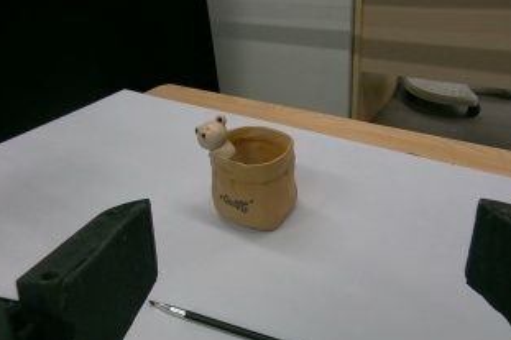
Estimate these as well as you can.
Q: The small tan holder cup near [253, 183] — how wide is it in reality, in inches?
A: about 2.9 in
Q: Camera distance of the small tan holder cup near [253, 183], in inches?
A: about 12.1 in
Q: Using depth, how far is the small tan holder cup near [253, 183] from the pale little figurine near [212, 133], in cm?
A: about 5.5 cm
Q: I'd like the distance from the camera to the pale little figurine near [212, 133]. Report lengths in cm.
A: about 30.4 cm
